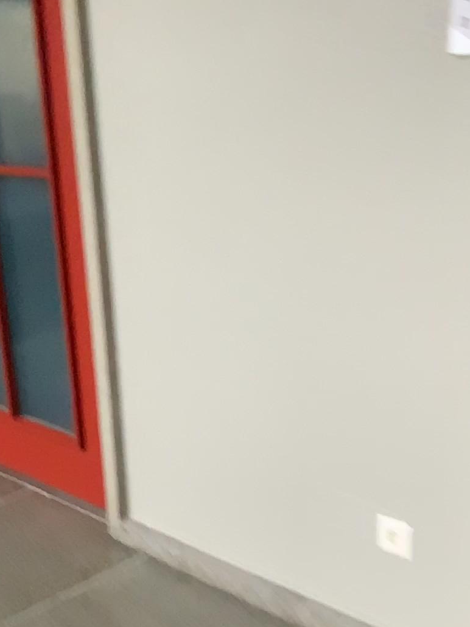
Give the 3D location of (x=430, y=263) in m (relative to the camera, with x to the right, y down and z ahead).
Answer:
(0.41, -0.10, 2.05)

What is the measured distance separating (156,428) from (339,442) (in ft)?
2.25

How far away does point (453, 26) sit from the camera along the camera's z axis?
1.91 m

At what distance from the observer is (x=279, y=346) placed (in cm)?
240

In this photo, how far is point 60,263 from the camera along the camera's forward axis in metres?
2.96

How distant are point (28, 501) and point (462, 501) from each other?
1712 millimetres

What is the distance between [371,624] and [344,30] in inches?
55.0

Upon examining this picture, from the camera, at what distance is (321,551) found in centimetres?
244

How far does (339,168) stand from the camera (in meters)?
2.17

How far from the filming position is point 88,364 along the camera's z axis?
2964 millimetres

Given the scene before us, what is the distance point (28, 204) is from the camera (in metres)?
3.10

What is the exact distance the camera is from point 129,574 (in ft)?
9.16

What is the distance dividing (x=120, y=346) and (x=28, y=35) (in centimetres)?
96

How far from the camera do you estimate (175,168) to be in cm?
254

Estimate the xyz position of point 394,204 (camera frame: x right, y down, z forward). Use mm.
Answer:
(338, -230, 2089)

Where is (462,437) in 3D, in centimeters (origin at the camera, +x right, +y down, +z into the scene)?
(49, 27, 208)
